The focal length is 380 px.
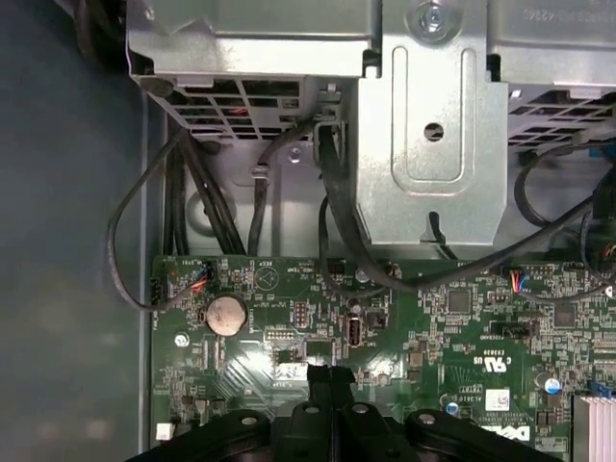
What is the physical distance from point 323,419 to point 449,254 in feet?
0.434

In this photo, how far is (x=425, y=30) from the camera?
121 millimetres

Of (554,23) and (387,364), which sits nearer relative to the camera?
(554,23)

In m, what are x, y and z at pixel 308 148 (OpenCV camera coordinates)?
(0.001, -0.050, 0.216)

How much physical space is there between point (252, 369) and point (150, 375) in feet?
0.180

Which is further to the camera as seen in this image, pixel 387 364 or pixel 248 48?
pixel 387 364

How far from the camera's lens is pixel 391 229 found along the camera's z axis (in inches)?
4.77

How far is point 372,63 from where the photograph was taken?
0.408 ft

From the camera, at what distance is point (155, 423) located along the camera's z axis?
0.201 metres

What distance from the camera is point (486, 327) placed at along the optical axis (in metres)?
0.206

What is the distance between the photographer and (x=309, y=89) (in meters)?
0.135

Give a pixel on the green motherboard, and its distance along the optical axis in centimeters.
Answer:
(433, 332), 20.5 centimeters

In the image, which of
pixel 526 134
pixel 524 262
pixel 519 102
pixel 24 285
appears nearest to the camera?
pixel 24 285

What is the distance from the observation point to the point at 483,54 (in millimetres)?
122

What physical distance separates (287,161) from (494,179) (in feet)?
0.396

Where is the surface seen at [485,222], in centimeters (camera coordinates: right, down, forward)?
(5.7, -0.4, 12.2)

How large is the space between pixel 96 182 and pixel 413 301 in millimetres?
162

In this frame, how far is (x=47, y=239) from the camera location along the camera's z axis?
12.3 centimetres
